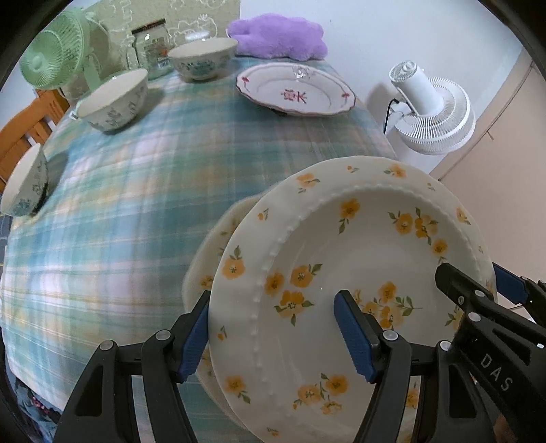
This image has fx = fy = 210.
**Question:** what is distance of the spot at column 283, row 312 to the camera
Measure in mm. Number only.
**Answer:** 110

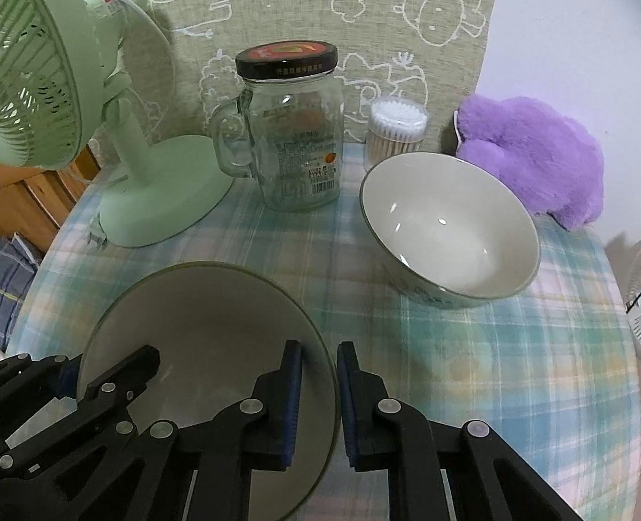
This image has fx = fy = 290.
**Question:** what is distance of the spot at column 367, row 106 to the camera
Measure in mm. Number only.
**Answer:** 294

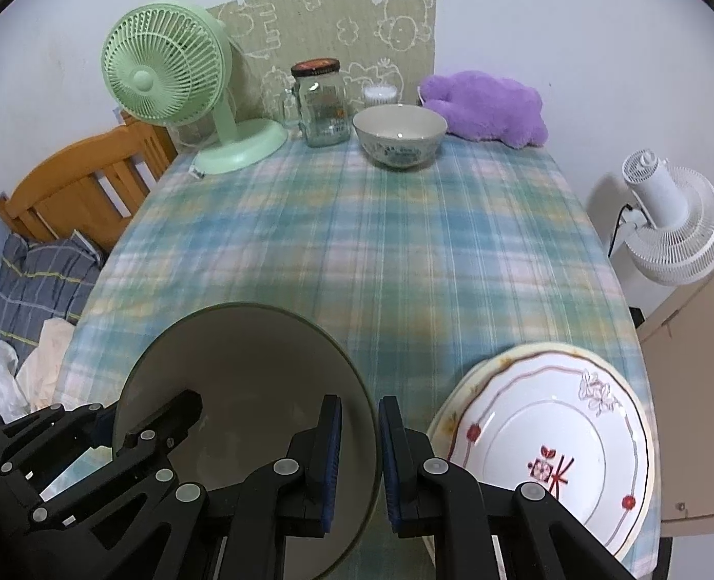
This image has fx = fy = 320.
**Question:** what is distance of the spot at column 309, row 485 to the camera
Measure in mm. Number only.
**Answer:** 66

